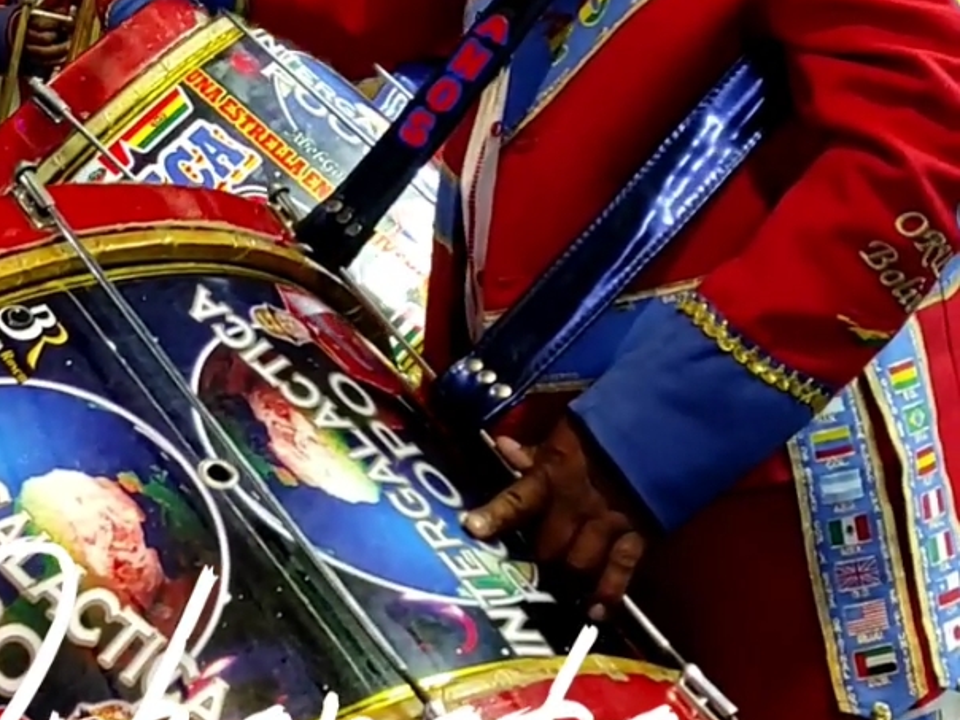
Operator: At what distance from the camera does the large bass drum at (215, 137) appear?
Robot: 2.72 meters
